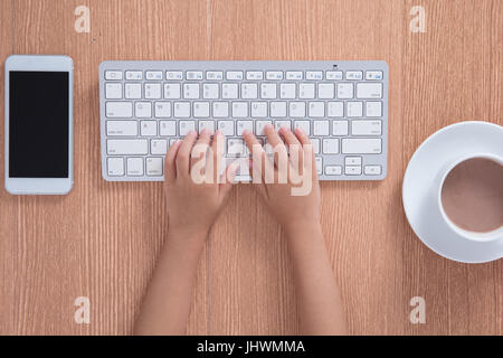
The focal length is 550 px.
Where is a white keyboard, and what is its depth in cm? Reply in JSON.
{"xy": [240, 107], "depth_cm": 55.0}
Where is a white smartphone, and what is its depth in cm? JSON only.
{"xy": [39, 124], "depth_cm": 55.1}
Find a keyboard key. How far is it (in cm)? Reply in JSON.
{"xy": [127, 147], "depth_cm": 55.0}
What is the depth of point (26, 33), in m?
0.56
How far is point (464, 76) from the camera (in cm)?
56.3
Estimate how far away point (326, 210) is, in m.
0.56
